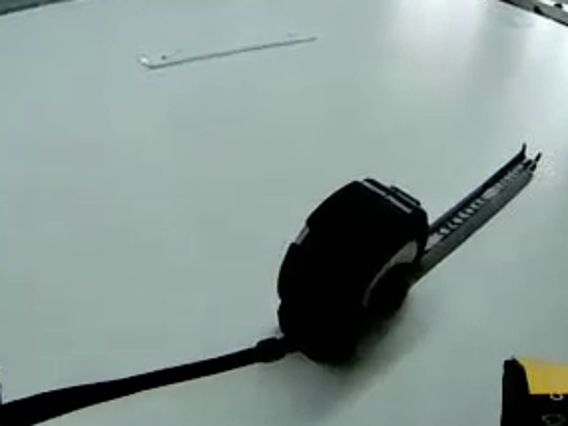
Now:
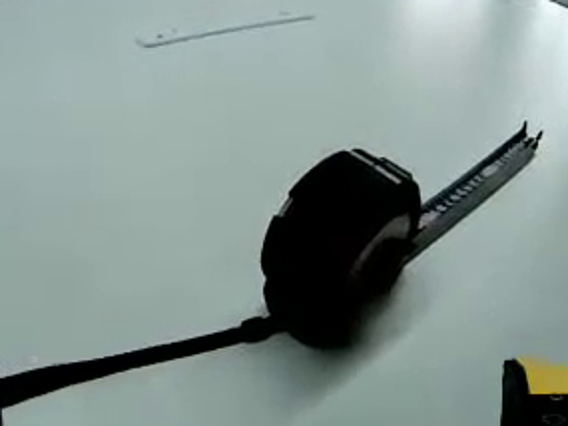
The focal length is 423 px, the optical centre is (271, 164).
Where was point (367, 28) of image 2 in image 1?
[367, 50]
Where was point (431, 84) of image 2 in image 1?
[431, 107]
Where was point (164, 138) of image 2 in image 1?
[171, 160]
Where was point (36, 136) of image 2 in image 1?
[43, 156]
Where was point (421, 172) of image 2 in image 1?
[425, 197]
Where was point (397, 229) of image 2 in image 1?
[406, 255]
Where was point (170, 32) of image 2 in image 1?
[173, 53]
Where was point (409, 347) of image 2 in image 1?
[414, 365]
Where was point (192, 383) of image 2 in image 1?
[207, 402]
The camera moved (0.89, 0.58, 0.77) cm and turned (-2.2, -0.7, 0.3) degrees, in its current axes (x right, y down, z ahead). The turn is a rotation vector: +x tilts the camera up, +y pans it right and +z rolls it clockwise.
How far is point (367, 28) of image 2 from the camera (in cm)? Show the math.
Match in image 1: (367, 50)
Lens distortion: too large to triangulate
Estimated depth ≈ 66.8 cm
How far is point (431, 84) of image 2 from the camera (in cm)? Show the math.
Match in image 1: (431, 107)
Lens distortion: too large to triangulate
Estimated depth ≈ 49.4 cm
